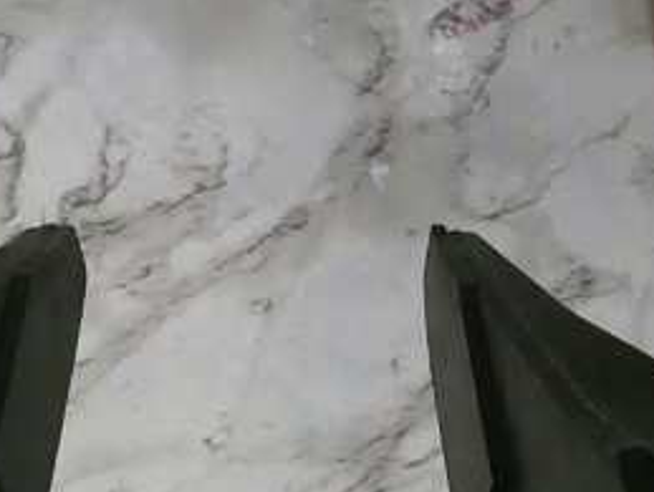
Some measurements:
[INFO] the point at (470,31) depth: 11 in
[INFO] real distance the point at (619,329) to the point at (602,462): 11 in
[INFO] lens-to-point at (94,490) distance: 12 in
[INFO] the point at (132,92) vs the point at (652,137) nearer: The point at (132,92)
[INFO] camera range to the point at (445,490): 13 in
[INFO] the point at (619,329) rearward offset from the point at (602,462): 10 in
